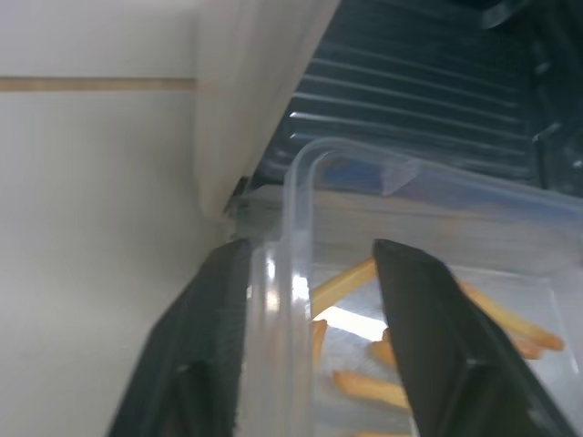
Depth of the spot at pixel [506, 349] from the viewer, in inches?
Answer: 2.5 inches
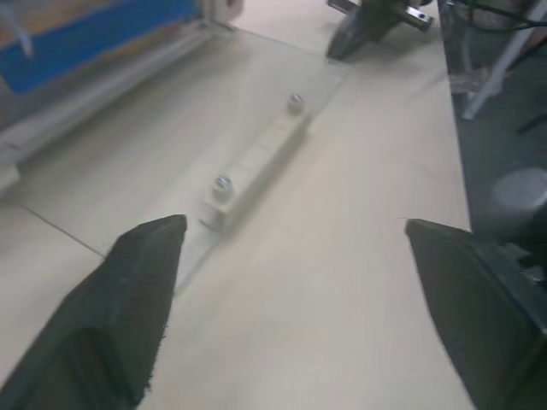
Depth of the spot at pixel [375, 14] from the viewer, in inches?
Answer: 13.6 inches
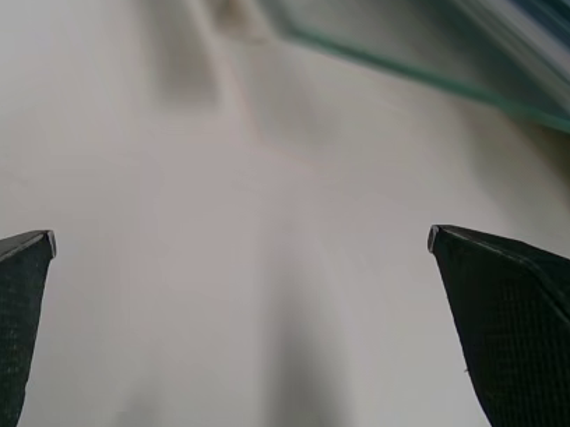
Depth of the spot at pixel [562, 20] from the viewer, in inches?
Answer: 9.1 inches
